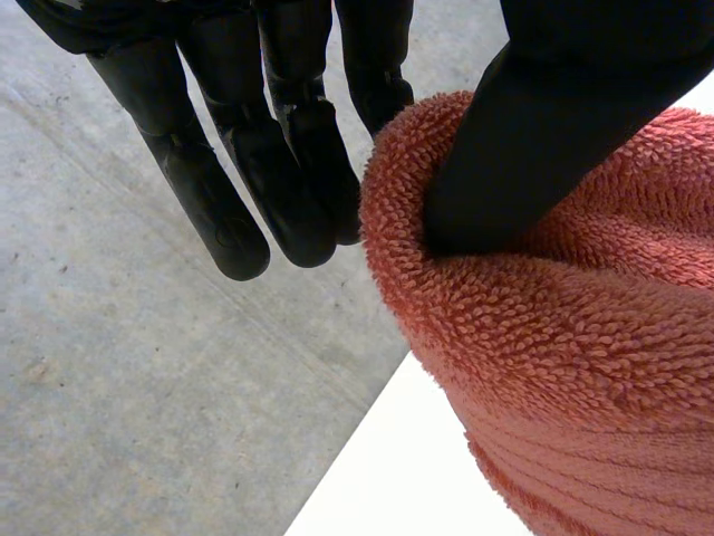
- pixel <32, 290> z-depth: 60 centimeters.
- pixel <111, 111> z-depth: 69 centimeters.
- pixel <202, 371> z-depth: 65 centimeters.
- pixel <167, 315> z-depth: 65 centimeters.
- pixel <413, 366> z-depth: 71 centimeters.
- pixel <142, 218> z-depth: 67 centimeters.
